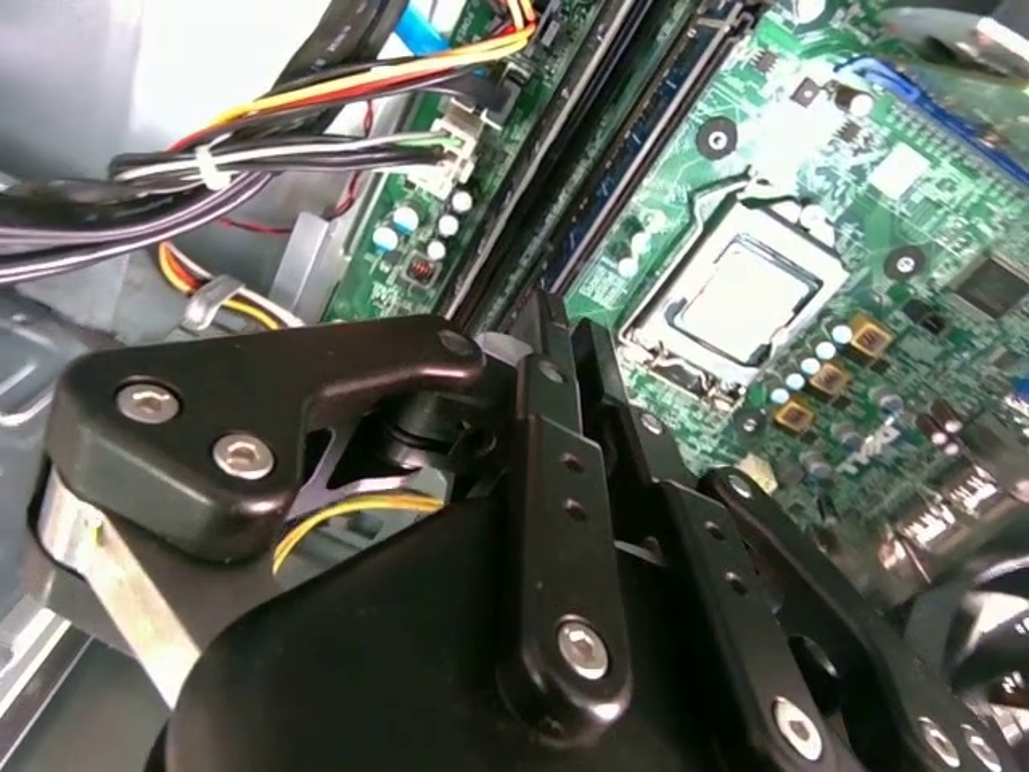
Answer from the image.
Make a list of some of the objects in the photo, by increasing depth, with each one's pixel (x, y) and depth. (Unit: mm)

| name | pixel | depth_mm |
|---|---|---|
| bundled power cable | [147, 200] | 148 |
| bundled power cable | [177, 269] | 191 |
| green motherboard | [815, 283] | 202 |

